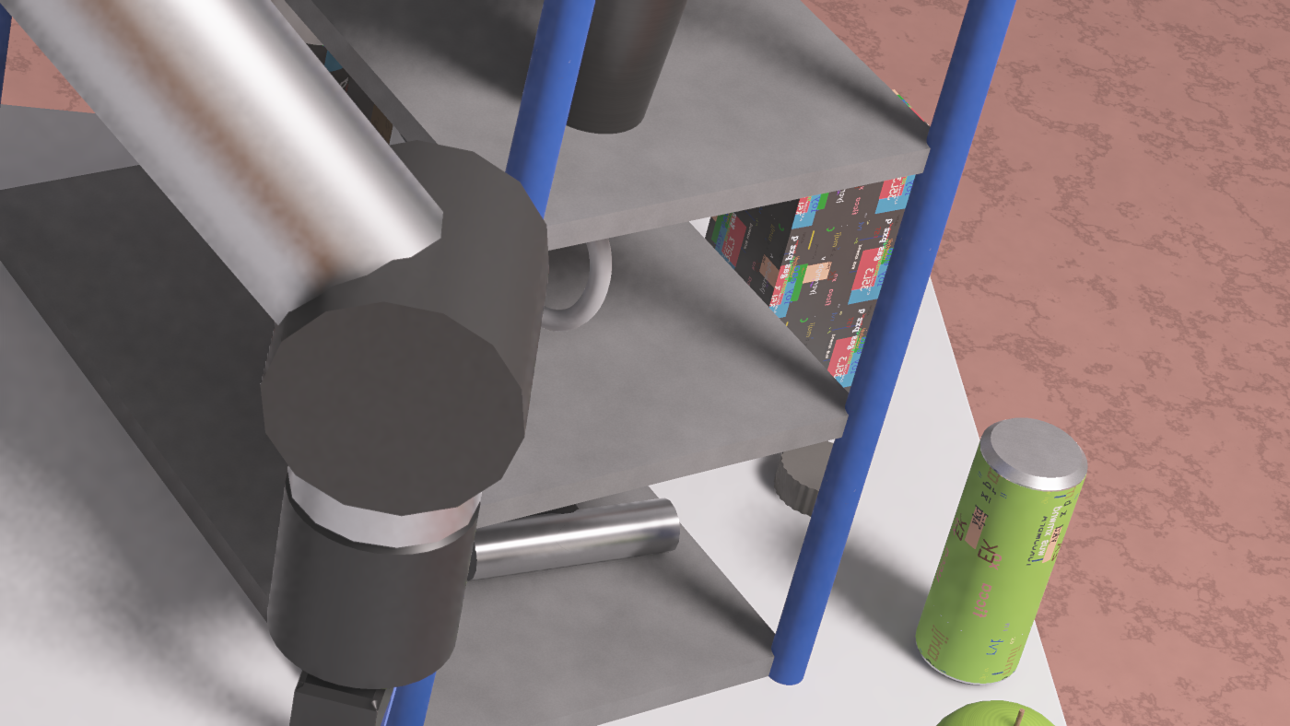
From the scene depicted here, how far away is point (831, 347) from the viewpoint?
79.14 inches

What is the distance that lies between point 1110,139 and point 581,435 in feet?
8.037

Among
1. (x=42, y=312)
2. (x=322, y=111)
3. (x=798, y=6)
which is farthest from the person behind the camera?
(x=42, y=312)

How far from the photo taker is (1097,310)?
3848mm

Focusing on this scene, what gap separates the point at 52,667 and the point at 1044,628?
1.772 m

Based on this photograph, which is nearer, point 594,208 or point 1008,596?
point 594,208

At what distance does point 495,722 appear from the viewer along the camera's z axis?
1792 millimetres

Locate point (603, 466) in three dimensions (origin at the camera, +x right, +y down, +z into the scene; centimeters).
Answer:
(-1.9, 4.6, 171.3)

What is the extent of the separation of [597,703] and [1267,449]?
6.573 ft

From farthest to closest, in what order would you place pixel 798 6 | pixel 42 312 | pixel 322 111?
pixel 42 312
pixel 798 6
pixel 322 111

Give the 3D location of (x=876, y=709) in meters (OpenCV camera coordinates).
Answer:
(0.112, 0.168, 1.876)

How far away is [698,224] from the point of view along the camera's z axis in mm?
2171

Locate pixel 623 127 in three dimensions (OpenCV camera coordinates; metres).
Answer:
(-0.009, -0.100, 1.649)

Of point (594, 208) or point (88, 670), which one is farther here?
point (88, 670)

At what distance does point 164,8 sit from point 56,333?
770 mm

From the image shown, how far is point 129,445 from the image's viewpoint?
1.916 metres

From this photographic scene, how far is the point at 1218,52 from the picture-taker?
4297 millimetres

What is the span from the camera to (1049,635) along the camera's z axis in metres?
3.428

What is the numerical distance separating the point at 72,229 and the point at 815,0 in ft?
7.411

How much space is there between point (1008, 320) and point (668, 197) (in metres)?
2.210

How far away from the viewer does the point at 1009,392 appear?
145.92 inches

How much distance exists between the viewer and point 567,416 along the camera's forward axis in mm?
1736
